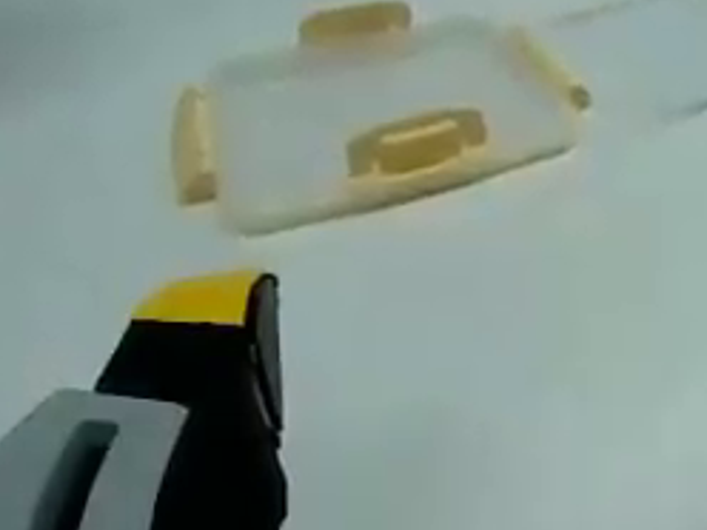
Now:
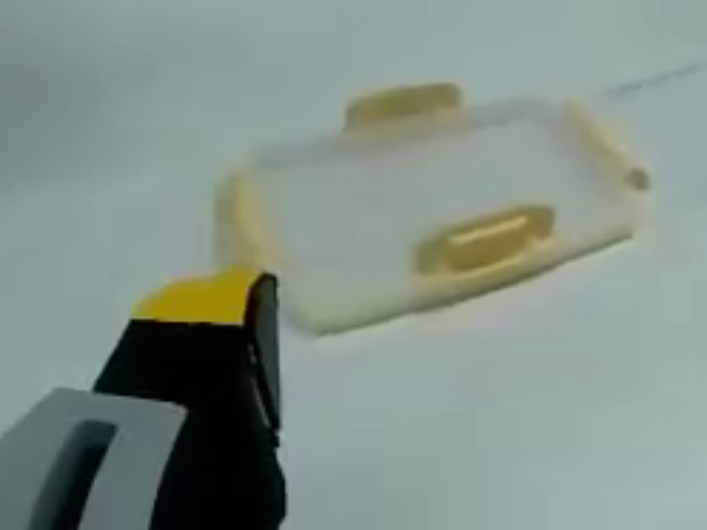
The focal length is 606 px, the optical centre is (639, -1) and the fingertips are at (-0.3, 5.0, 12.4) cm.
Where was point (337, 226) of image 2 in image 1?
[285, 136]
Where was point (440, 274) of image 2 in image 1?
[371, 176]
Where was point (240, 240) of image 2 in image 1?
[192, 147]
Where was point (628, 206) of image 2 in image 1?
[569, 123]
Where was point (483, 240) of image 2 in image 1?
[411, 142]
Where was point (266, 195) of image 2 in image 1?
[220, 107]
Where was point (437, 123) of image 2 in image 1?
[388, 42]
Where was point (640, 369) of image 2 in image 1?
[564, 276]
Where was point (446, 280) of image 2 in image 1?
[378, 182]
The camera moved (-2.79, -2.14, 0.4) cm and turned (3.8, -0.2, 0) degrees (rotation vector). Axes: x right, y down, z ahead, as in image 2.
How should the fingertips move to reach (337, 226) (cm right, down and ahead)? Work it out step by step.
In image 1: (285, 136)
Lens distortion: too large to triangulate
Depth ≈ 22.8 cm
Right of the camera ≈ -13.2 cm
Down from the camera ≈ 9.9 cm
From the fingertips = (right, down, depth) − fingertips = (-13.2, 9.9, 22.8) − (-0.3, 5.0, 12.4) = (-12.9, 4.9, 10.4) cm
Would closing now pinch that exact spot? no
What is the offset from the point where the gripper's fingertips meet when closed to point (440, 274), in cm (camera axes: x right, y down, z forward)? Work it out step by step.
In image 1: (371, 176)
Lens distortion: too large to triangulate
Depth ≈ 20.9 cm
Right of the camera ≈ -7.7 cm
Down from the camera ≈ 10.7 cm
From the fingertips = (right, down, depth) − fingertips = (-7.7, 10.7, 20.9) − (-0.3, 5.0, 12.4) = (-7.4, 5.7, 8.5) cm
Would closing now pinch that exact spot? no
